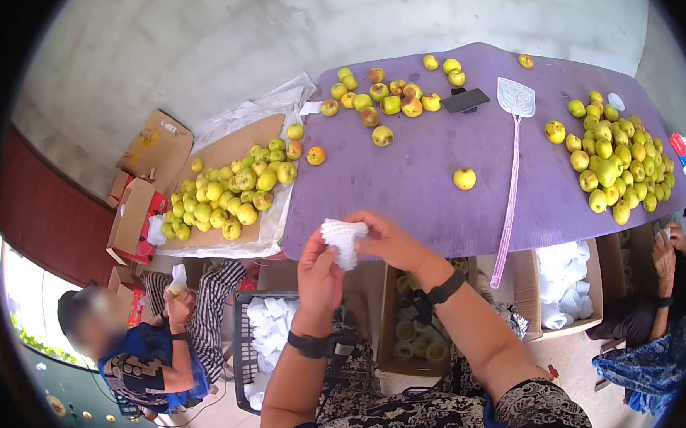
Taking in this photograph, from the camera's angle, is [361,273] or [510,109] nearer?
[510,109]

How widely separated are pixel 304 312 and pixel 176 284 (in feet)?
2.281

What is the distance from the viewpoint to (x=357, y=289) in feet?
3.096

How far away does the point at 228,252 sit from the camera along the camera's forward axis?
27.83 inches

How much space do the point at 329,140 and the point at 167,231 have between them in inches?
31.83

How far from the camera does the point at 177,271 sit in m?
0.735

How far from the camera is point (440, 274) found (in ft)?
1.069

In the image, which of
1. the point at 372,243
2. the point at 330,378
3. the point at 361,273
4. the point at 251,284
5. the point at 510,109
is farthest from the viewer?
the point at 251,284

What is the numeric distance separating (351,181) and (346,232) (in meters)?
0.338

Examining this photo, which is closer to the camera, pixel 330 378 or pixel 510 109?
pixel 330 378

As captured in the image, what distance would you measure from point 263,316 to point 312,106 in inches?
32.17

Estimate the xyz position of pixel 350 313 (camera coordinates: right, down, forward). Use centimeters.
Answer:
(2.4, 37.5, 83.9)

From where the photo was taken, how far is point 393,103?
0.654 m

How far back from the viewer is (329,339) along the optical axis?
335 millimetres

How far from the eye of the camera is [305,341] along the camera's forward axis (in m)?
0.317

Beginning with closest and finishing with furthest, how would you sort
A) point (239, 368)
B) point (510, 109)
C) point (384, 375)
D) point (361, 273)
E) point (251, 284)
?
point (510, 109)
point (239, 368)
point (384, 375)
point (361, 273)
point (251, 284)

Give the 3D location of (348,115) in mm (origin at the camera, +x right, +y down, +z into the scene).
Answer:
(17, -339, 767)

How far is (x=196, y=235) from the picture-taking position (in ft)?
2.691

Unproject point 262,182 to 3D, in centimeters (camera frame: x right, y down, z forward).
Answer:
(-24.2, -9.5, 67.8)

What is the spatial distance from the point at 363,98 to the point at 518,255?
2.399 feet

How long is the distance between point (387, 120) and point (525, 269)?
25.28 inches

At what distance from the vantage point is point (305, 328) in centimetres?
31.9
